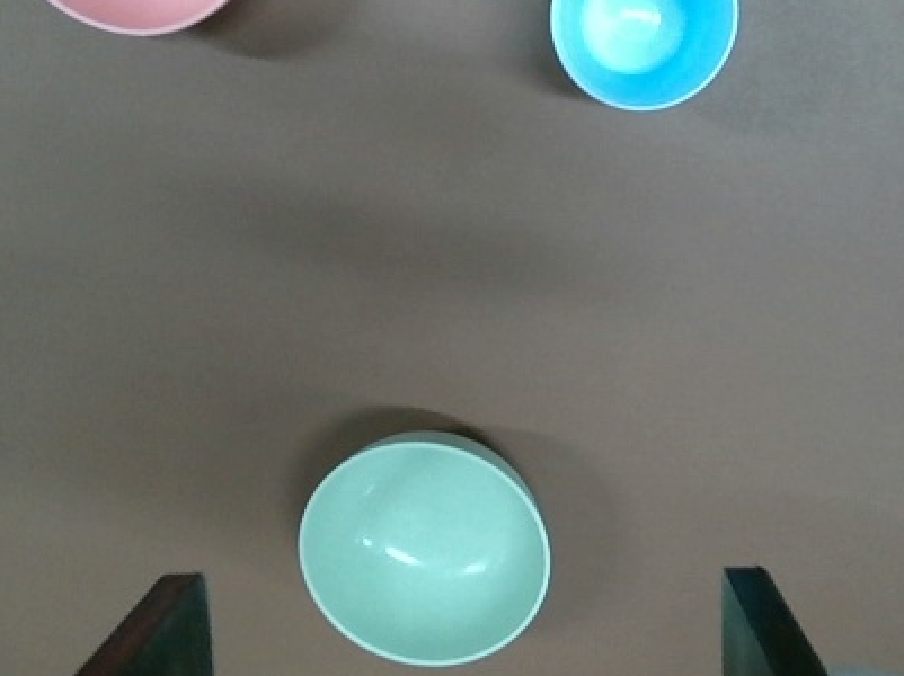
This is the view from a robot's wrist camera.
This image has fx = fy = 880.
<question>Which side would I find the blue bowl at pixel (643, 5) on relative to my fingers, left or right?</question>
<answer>right</answer>
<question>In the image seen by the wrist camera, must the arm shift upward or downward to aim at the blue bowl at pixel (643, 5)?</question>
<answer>up</answer>
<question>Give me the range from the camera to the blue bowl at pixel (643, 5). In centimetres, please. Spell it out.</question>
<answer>forty-three centimetres</answer>
